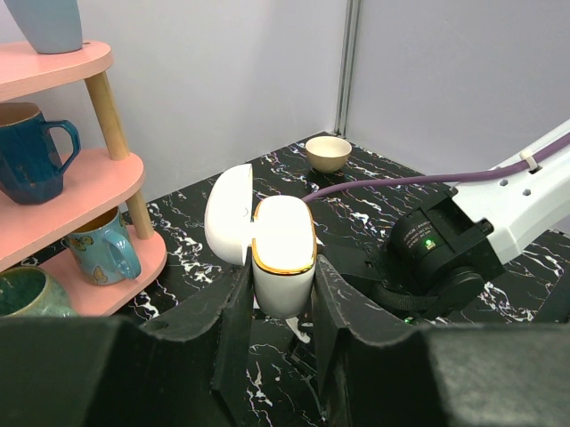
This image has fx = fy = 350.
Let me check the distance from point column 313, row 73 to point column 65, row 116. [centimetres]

~61.6 centimetres

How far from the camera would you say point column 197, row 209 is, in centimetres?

~76.8 centimetres

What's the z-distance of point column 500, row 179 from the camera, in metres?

~0.276 metres

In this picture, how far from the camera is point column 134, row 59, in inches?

~24.6 inches

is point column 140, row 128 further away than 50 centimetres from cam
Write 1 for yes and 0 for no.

1

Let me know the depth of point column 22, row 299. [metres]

~0.467 metres

